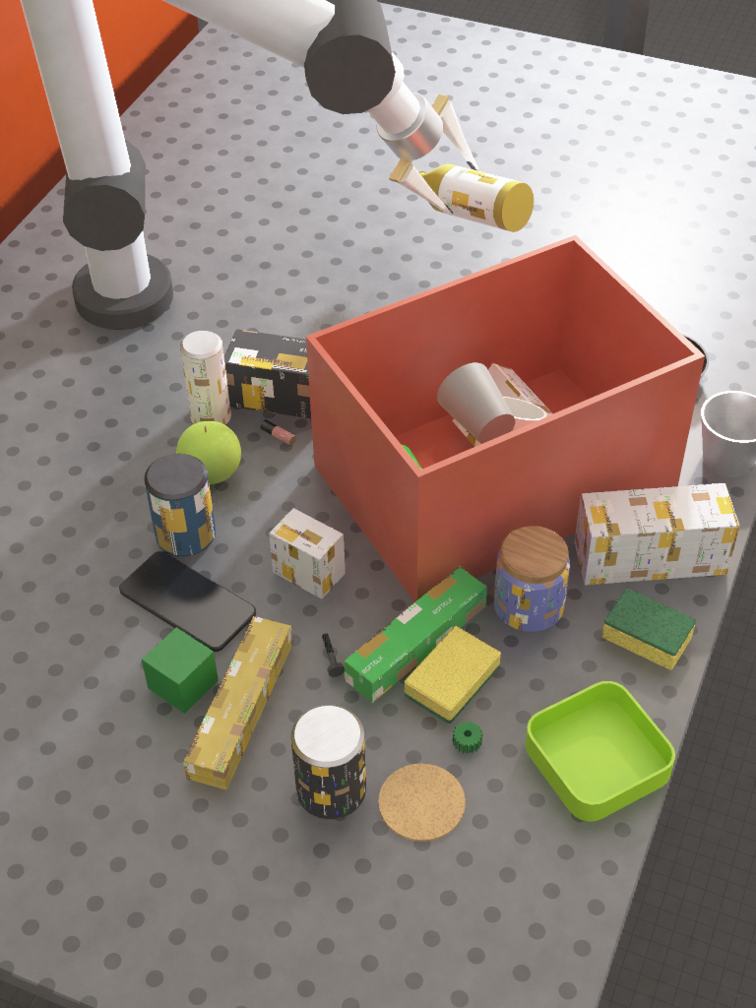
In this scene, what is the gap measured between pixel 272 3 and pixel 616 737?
3.042ft

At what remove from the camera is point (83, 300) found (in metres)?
2.03

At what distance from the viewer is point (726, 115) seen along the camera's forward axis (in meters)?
2.37

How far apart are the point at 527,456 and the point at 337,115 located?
99.8 centimetres

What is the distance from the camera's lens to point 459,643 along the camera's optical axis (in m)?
1.63

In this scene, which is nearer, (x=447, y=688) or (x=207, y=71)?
(x=447, y=688)

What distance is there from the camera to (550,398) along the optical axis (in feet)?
6.33

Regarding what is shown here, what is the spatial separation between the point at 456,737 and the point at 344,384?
1.354 feet

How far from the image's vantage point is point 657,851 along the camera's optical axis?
2440mm

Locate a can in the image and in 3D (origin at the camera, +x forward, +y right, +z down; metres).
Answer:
[180, 504], at (1.686, -0.229, 0.001)

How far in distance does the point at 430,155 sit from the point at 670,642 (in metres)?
1.02

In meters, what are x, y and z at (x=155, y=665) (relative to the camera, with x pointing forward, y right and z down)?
(1.582, -0.243, 0.176)

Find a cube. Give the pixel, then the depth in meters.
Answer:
[180, 669], 1.578 meters

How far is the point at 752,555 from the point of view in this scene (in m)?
2.87

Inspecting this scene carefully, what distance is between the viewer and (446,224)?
2.19m

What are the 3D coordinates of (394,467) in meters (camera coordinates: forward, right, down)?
(1.595, 0.018, -0.041)

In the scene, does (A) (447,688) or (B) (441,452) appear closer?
(A) (447,688)

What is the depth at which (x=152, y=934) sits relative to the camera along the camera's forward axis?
1.43m

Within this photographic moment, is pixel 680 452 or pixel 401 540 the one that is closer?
pixel 401 540
